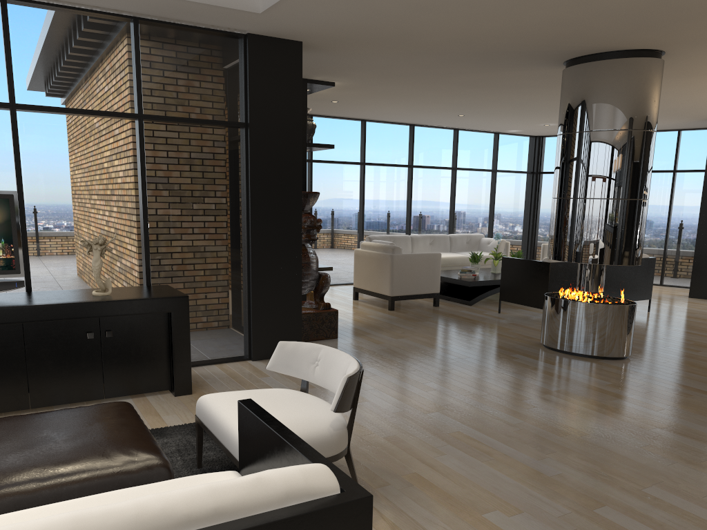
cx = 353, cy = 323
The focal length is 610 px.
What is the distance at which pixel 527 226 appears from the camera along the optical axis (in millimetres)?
12383

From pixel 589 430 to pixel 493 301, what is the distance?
5213 mm

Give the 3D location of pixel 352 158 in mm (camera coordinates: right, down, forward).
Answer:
(-17, -2747, 10143)

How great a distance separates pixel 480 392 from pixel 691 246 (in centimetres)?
806

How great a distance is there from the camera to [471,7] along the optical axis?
13.7 ft

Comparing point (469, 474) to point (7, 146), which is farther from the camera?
point (7, 146)

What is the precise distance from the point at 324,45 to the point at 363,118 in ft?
15.7

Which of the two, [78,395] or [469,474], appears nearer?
[469,474]

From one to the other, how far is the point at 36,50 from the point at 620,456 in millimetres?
4708

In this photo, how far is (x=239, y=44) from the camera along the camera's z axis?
16.4ft

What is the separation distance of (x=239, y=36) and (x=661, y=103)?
581 cm

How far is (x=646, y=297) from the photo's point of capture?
27.1 feet

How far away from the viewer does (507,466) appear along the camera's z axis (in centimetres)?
339

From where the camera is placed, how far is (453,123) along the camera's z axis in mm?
10418

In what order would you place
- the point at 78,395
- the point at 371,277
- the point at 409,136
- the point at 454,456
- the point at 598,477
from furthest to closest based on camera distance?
the point at 409,136 > the point at 371,277 > the point at 78,395 > the point at 454,456 > the point at 598,477

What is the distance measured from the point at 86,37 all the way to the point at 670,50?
4706 millimetres

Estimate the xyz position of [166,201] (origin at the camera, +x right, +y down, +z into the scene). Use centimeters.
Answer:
(-151, -99, 493)

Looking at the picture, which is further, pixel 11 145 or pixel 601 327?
pixel 601 327

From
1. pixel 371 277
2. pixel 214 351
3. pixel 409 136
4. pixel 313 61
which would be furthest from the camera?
pixel 409 136

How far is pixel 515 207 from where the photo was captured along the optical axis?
39.9ft

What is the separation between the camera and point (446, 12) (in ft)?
14.1

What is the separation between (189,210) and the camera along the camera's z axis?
16.5ft

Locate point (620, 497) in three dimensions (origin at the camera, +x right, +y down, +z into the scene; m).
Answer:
(1.34, 0.87, 3.05)
